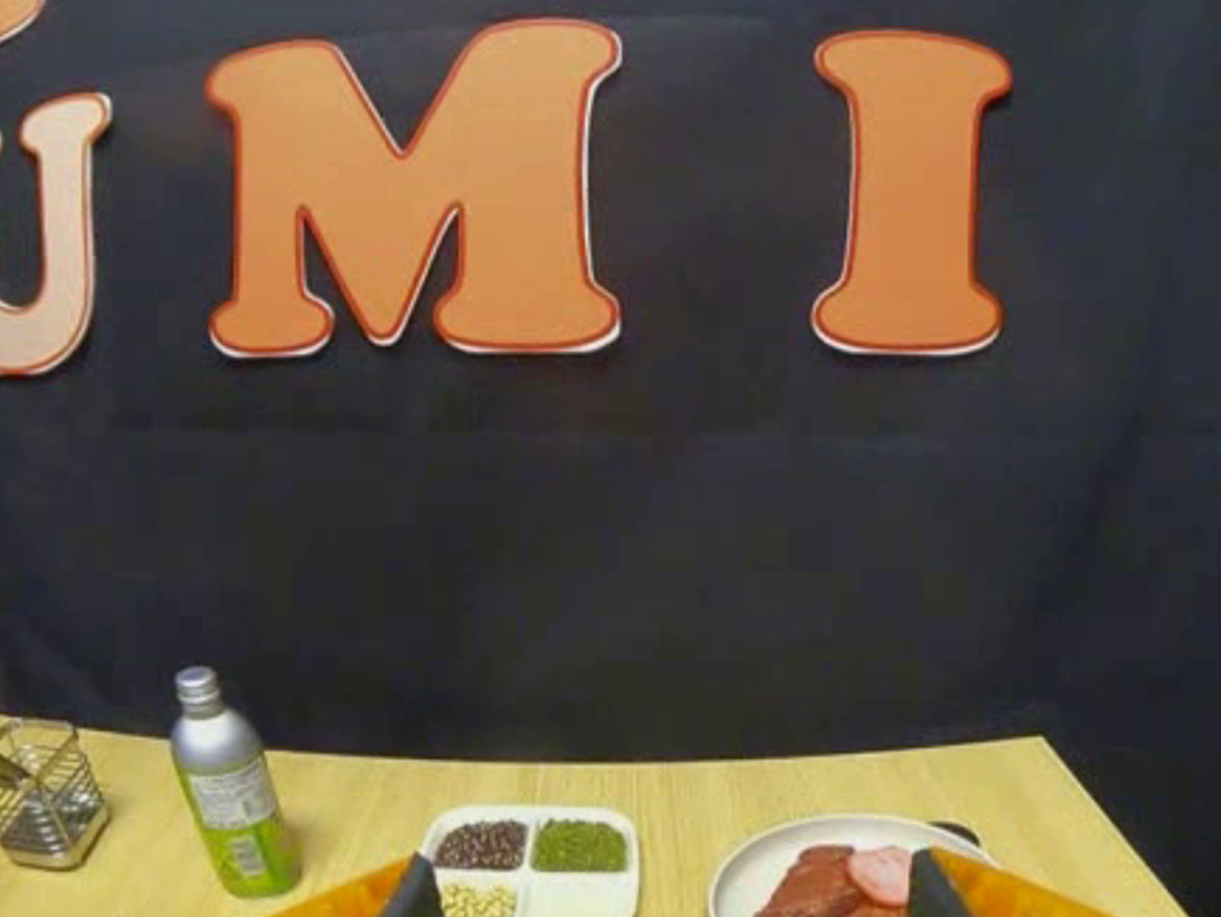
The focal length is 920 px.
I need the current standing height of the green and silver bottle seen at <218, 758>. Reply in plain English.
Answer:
Its top is 7.3 inches up.
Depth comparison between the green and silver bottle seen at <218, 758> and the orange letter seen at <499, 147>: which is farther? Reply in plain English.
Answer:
The farther one is the orange letter.
